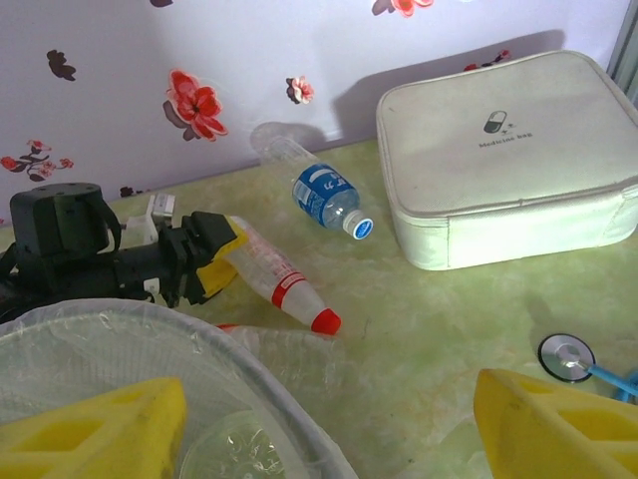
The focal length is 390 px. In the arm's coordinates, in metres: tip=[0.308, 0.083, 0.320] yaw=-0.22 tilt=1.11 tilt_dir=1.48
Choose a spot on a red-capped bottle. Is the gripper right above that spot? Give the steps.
Red-capped bottle: at (274, 274)
Where the gripper would land: below the picture
Gap right in the picture ≈ -0.126 m
Gap up in the picture ≈ 0.213 m
Picture right, in the arm's axes = (cos(yaw), sin(yaw)) = (cos(-0.22), sin(-0.22)) = (0.976, -0.218)
Picture up, in the arm's axes = (-sin(yaw), cos(yaw)) = (0.218, 0.976)
Move = gap right * picture right + gap up * picture up = -0.126 * (0.976, -0.218) + 0.213 * (0.218, 0.976) = (-0.077, 0.235) m
Goal = tip + move = (0.308, 0.083) + (-0.077, 0.235) = (0.231, 0.318) m
Length of the move = sqrt((-0.077)^2 + 0.235^2) = 0.247 m
Lined up (within 0.02 m)? 0.247 >= 0.02, so no
